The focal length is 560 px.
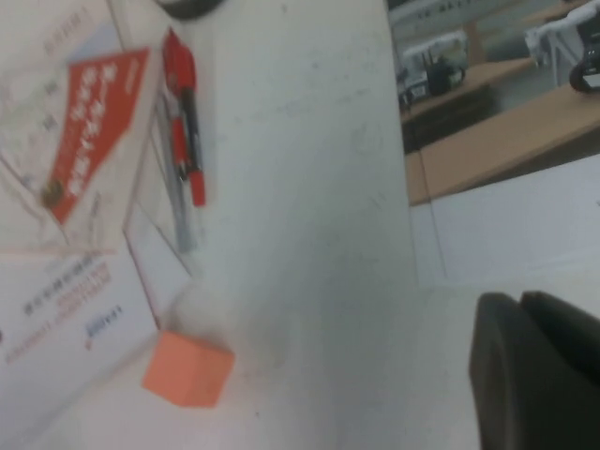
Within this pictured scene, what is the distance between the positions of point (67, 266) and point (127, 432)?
0.15 metres

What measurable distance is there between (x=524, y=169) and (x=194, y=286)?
22.7 cm

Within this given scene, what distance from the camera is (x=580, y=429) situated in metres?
0.06

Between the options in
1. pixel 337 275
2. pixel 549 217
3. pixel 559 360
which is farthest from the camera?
pixel 337 275

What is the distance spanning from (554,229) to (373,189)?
105 millimetres

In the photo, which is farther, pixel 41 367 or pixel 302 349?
pixel 41 367

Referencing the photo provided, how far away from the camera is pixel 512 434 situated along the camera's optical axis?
2.43 inches

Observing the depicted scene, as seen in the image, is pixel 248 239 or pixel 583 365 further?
pixel 248 239

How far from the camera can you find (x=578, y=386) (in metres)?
0.07

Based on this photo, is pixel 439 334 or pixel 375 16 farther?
pixel 375 16

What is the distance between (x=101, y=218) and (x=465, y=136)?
0.910 feet

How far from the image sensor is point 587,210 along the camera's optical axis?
0.29 metres

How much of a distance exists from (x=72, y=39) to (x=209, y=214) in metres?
0.27

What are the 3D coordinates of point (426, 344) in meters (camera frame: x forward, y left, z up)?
(0.310, -0.073, -0.062)

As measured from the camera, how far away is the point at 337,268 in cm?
34.8

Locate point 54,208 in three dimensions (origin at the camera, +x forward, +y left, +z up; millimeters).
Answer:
(474, 197, 19)

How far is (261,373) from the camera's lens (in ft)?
1.16

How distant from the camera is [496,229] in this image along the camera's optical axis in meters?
0.31

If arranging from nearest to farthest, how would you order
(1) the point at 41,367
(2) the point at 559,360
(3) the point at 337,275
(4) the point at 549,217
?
(2) the point at 559,360
(4) the point at 549,217
(3) the point at 337,275
(1) the point at 41,367

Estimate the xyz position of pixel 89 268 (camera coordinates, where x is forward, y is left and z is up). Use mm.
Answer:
(448, 160, -29)

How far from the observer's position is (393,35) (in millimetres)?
378

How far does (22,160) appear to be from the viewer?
0.52 metres

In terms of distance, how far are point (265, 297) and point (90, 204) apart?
179mm
